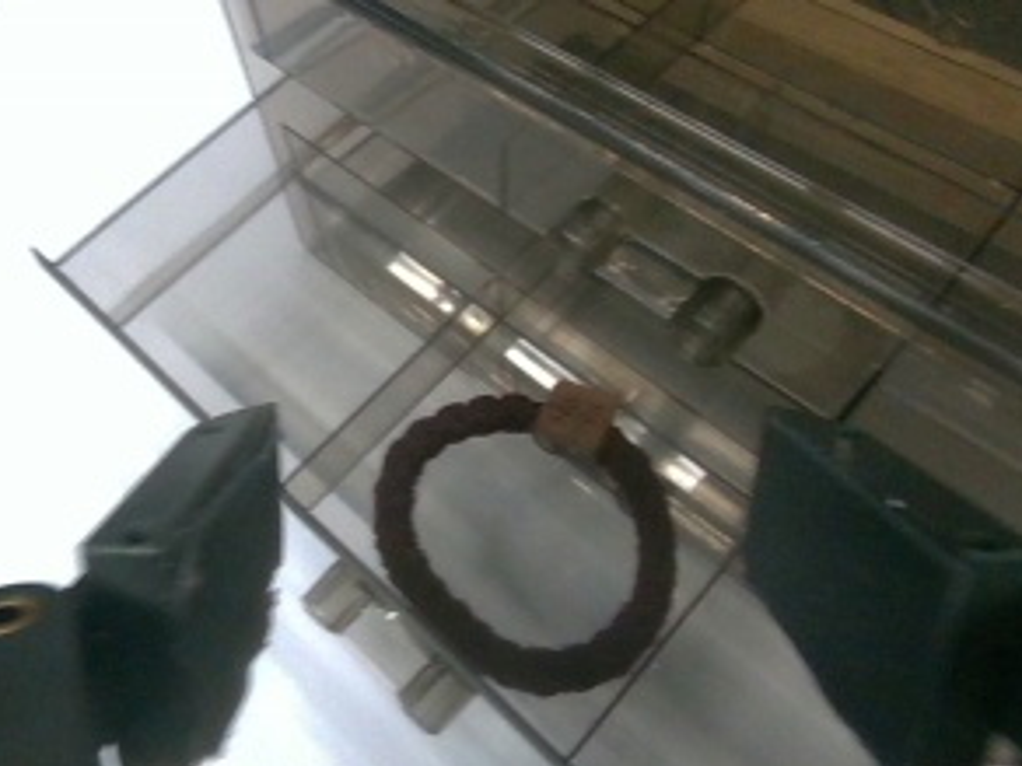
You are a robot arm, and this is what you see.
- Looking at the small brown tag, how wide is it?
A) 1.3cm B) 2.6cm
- A
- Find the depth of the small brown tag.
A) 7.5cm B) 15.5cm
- B
